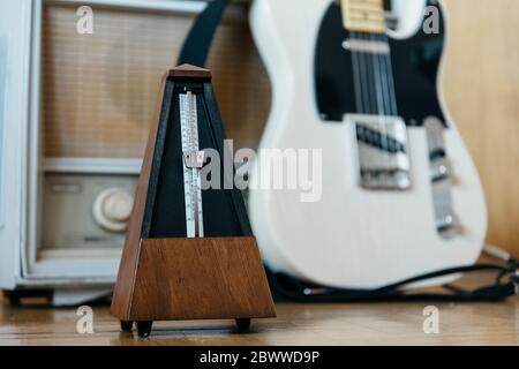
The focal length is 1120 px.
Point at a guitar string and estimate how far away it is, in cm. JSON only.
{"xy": [375, 84], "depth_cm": 139.6}
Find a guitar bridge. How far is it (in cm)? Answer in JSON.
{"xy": [382, 151], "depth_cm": 136.9}
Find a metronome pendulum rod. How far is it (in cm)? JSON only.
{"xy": [192, 165], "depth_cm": 99.0}
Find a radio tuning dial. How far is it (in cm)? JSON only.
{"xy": [113, 209], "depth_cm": 132.3}
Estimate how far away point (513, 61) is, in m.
1.758
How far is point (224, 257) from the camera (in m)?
0.972
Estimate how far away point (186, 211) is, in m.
0.985
